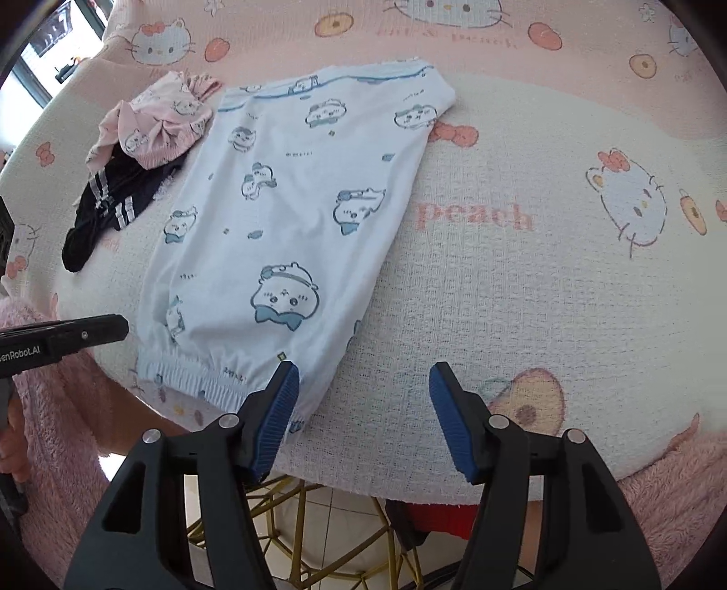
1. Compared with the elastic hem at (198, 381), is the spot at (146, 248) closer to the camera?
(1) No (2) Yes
(1)
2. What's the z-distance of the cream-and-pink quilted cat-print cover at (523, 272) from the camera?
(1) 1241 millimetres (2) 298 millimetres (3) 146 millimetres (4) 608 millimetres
(3)
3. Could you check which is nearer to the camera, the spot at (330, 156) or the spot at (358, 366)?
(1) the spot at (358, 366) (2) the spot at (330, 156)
(1)
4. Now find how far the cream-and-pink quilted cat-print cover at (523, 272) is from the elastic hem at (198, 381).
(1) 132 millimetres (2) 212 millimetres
(2)
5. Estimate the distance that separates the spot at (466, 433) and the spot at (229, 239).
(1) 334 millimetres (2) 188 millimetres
(2)
